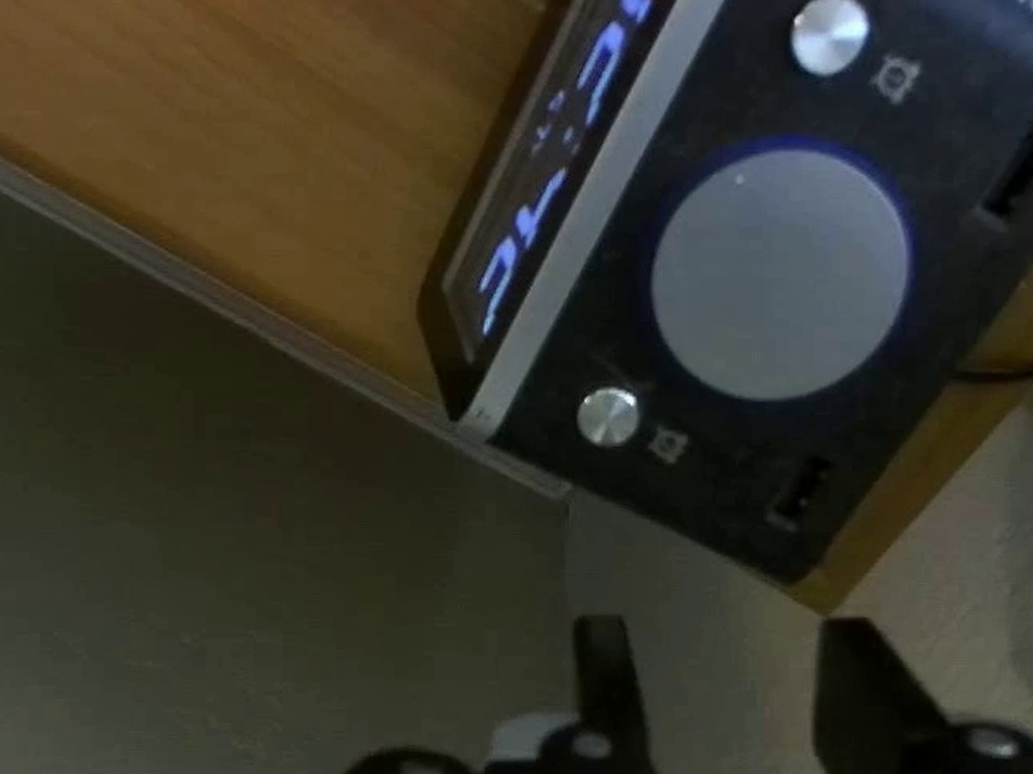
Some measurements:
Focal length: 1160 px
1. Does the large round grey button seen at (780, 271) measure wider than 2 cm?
yes
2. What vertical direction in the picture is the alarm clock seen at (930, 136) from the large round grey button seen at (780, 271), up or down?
up
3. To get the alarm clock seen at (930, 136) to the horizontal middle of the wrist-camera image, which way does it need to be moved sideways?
left
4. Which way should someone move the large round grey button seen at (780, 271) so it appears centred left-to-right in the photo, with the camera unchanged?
left
